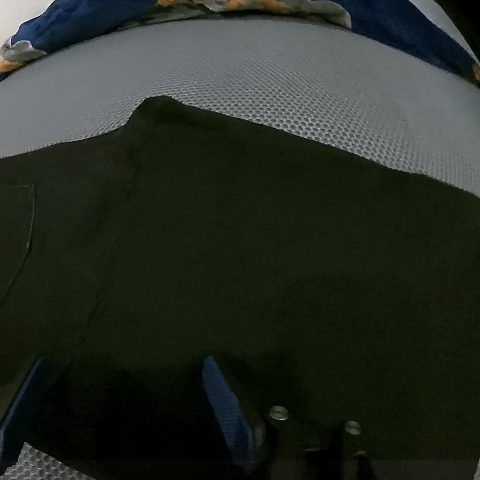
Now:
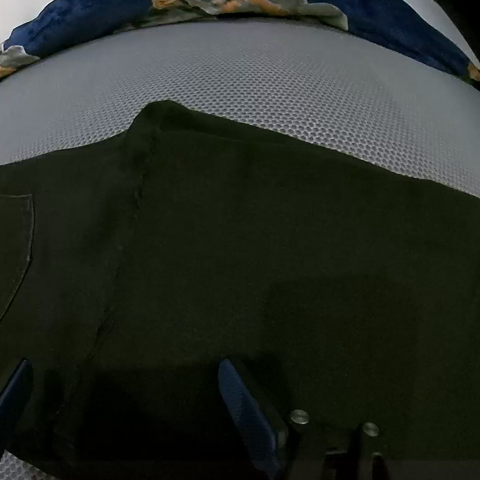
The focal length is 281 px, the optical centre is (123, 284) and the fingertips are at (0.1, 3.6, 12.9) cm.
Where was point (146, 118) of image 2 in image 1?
[141, 114]
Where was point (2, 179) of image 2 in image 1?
[5, 171]
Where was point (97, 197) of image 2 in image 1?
[95, 188]
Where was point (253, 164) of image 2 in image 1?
[242, 158]
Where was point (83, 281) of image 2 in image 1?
[80, 268]
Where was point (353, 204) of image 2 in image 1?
[342, 198]
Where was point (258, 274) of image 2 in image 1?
[243, 264]
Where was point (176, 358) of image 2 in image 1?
[163, 348]
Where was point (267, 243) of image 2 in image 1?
[254, 234]
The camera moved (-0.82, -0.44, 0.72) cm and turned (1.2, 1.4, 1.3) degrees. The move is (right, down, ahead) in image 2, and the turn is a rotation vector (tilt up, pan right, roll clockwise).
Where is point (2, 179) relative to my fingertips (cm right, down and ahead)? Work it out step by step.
In image 1: (5, 171)
Lens distortion: too large to triangulate
Depth ≈ 19.9 cm
Right of the camera ≈ -9.7 cm
Down from the camera ≈ -8.4 cm
Offset = (right, down, depth) - fingertips = (-9.7, -8.4, 19.9) - (0.1, 3.6, 12.9) = (-9.8, -12.0, 7.0) cm
Between the fingers? no
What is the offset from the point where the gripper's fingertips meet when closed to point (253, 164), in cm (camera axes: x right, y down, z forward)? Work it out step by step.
In image 1: (242, 158)
Lens distortion: too large to triangulate
Depth ≈ 13.4 cm
Right of the camera ≈ 7.2 cm
Down from the camera ≈ -6.7 cm
Offset = (right, down, depth) - fingertips = (7.2, -6.7, 13.4) - (0.1, 3.6, 12.9) = (7.1, -10.3, 0.5) cm
Between the fingers? no
